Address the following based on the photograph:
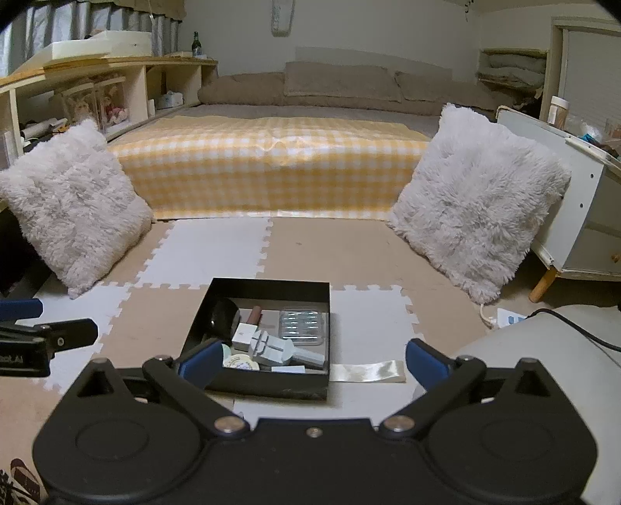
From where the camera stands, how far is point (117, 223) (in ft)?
1.895

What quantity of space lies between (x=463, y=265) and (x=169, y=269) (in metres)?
0.645

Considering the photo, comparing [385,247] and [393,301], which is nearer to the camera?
[393,301]

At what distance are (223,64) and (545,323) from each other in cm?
225.8

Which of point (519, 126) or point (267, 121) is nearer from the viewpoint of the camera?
point (519, 126)

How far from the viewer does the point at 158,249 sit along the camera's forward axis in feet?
2.166

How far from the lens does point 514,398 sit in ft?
0.181

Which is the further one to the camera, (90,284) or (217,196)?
(217,196)

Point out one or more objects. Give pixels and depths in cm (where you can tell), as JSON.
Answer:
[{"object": "clear blister pack", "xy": [302, 326]}, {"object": "black open box", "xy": [268, 286], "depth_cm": 48.1}, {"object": "white cabinet", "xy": [582, 218]}, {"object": "yellow checked cover", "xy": [268, 171], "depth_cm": 68.8}, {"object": "yellowish tape roll", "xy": [241, 363]}, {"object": "shiny cream ribbon", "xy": [369, 371], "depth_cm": 41.4}]

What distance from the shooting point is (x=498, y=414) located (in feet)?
0.167

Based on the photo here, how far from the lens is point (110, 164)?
57.2 cm

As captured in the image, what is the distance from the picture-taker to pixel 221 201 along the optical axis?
763 millimetres

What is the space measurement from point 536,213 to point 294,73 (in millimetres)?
1703

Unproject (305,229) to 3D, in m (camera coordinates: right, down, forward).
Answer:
(-0.032, -0.102, 0.744)

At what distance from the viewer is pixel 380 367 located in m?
0.415

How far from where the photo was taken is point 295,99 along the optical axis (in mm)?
1506

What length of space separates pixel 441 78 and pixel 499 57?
52.6cm

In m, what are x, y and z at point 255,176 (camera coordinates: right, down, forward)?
(-0.157, -0.237, 0.699)
